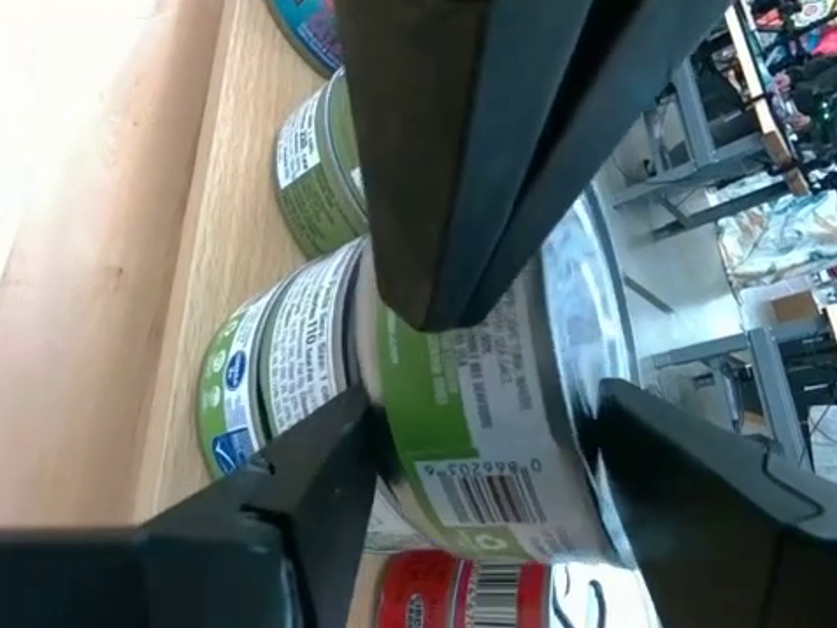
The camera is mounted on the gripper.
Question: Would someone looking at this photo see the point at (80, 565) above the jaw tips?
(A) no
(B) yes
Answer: A

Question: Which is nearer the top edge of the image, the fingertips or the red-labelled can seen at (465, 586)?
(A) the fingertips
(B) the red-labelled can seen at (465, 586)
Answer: A

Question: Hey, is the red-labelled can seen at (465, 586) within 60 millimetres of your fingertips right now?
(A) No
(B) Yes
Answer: A

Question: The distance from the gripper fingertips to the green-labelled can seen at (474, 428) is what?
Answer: 17 millimetres.

